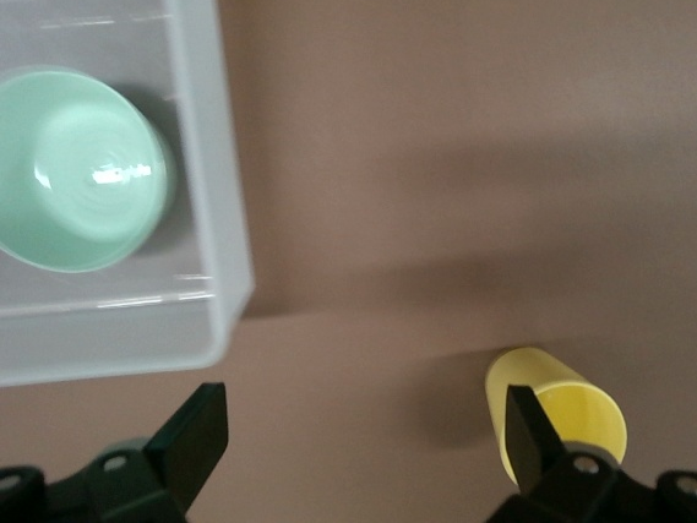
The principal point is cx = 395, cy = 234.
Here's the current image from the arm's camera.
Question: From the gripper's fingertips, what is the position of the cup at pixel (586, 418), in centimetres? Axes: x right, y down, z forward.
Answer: (13.9, 6.2, 15.4)

